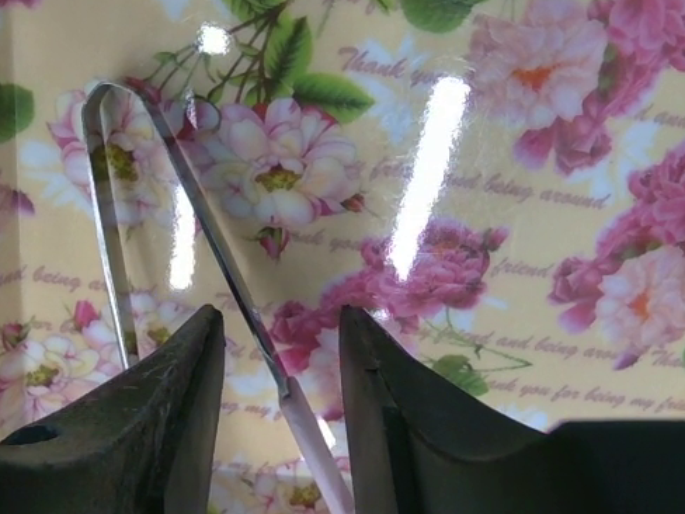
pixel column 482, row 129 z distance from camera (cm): 14.9
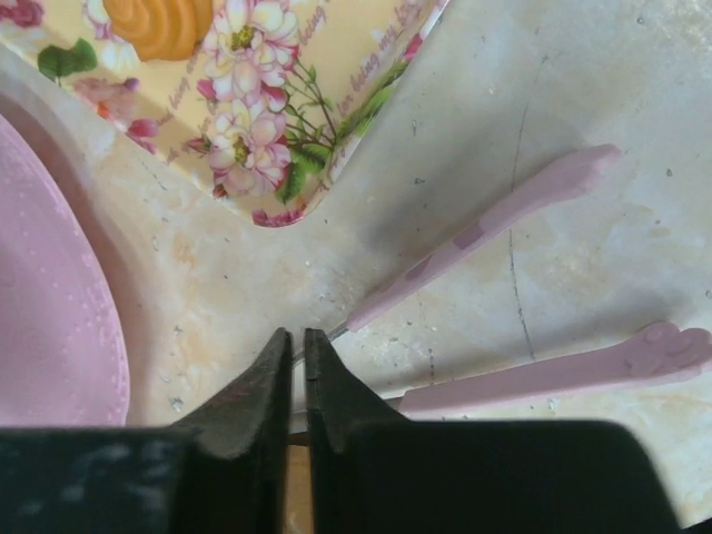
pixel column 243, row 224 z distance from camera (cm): 19.1
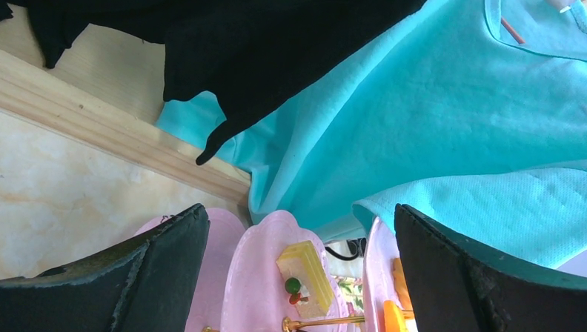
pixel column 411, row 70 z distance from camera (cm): 33.4
